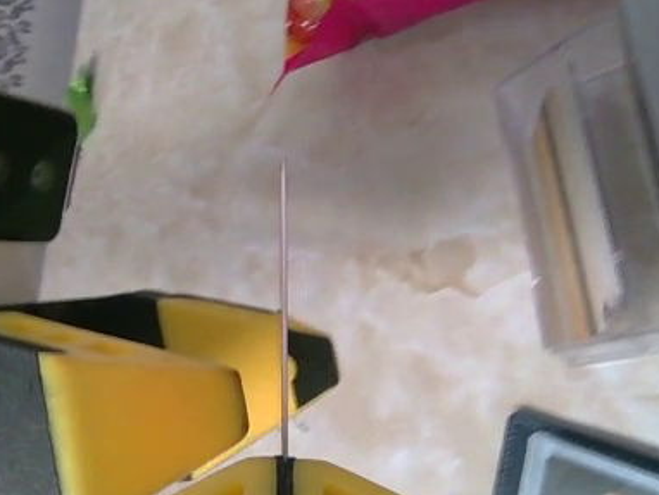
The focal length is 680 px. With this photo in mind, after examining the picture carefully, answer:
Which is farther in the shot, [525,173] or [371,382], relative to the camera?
[371,382]

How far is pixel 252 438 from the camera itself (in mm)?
200

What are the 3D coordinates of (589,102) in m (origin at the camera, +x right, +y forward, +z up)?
(0.105, 0.281, 0.059)

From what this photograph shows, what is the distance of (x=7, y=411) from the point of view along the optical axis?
12.8cm

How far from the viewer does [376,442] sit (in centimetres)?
34.5

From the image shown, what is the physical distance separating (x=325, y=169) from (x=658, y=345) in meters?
0.204

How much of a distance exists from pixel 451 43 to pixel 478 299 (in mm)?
127

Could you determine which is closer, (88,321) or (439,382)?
(88,321)

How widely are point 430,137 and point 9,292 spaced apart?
0.216 meters

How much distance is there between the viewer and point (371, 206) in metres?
0.366

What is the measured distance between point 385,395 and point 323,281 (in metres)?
0.076

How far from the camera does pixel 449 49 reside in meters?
0.339

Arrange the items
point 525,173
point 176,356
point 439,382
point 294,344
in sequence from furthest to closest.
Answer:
point 439,382 > point 525,173 > point 294,344 > point 176,356

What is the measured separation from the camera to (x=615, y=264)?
213 millimetres

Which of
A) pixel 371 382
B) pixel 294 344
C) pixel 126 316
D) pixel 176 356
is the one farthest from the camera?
pixel 371 382

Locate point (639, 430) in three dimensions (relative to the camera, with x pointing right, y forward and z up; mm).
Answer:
(113, 256, -67)

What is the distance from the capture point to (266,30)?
45.3 centimetres

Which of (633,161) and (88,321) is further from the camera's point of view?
(633,161)

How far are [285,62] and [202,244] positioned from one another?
0.160m

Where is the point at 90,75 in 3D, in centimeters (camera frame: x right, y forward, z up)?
(-24.0, 66.5, 17.4)

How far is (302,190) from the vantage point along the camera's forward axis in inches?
16.09

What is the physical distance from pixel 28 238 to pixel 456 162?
0.204 metres

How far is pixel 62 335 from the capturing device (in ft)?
0.485
